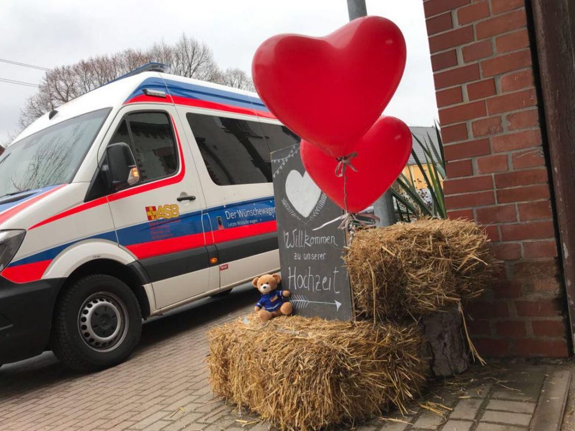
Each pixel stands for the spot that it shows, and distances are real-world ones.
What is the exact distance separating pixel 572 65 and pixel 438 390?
6.05 feet

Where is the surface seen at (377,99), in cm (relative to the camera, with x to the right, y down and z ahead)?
(44, -58, 243)

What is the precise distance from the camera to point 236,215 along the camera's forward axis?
19.5 feet

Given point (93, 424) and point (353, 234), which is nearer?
point (353, 234)

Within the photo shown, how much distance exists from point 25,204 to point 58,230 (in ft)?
1.08

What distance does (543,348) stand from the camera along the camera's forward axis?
2805 millimetres

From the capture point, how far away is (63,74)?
99.6 feet

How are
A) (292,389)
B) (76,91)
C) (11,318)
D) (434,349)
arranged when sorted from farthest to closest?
1. (76,91)
2. (11,318)
3. (434,349)
4. (292,389)

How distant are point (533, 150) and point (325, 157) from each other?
1.17 meters

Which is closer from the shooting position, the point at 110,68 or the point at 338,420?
the point at 338,420

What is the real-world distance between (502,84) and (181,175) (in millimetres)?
3439

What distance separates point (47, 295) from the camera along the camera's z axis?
4023 mm

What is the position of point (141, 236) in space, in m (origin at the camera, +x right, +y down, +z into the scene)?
(-1.43, 0.20, 4.81)

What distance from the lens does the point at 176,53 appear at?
113 ft

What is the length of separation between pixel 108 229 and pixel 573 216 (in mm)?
3717

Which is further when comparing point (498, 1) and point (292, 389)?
point (498, 1)

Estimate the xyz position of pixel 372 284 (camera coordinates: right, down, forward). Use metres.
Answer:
(0.42, 0.34, 2.40)

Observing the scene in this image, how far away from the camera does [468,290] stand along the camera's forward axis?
261 centimetres

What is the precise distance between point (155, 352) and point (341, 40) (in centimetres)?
373

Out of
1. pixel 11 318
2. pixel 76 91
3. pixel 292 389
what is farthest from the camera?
pixel 76 91

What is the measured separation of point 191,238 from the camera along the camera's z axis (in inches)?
208

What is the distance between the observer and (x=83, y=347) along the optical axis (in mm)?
4248

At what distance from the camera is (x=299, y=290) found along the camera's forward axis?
10.1 ft
